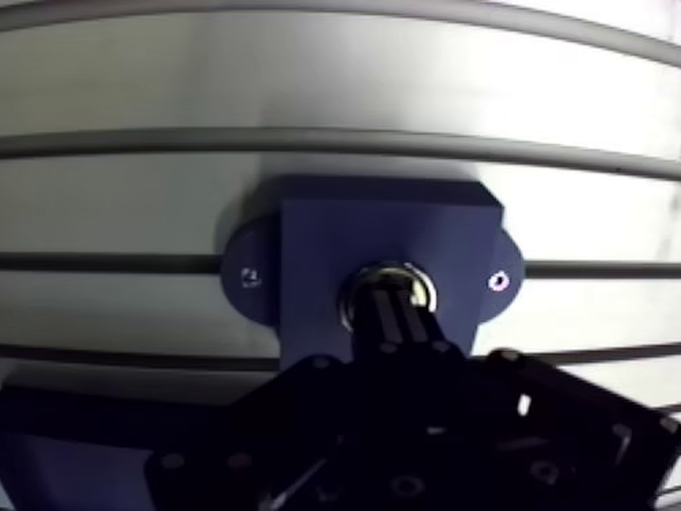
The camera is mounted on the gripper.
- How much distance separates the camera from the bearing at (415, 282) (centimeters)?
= 17.8
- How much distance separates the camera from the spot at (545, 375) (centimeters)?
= 12.4
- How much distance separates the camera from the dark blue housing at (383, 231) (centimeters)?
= 17.3
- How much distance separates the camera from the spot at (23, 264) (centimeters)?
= 19.3
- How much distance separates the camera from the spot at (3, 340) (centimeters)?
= 20.5
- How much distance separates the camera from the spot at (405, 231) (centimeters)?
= 17.4
